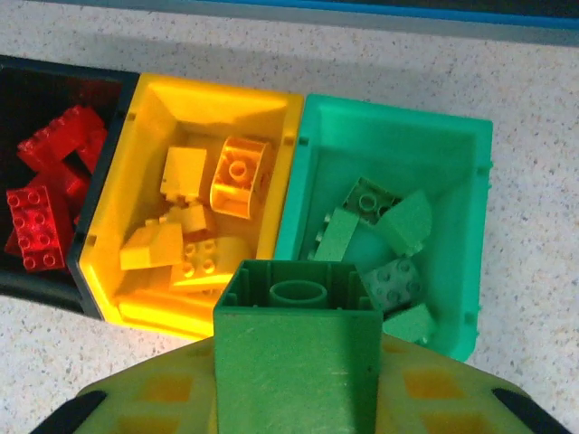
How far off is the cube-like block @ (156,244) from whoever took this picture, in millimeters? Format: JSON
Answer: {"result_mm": 239}
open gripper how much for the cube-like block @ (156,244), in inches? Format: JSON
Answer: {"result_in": 1.6}
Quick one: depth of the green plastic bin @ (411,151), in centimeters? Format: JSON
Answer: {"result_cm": 25.7}
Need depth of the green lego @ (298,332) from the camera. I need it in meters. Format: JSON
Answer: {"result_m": 0.064}
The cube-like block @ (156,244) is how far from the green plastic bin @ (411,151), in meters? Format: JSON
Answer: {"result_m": 0.192}
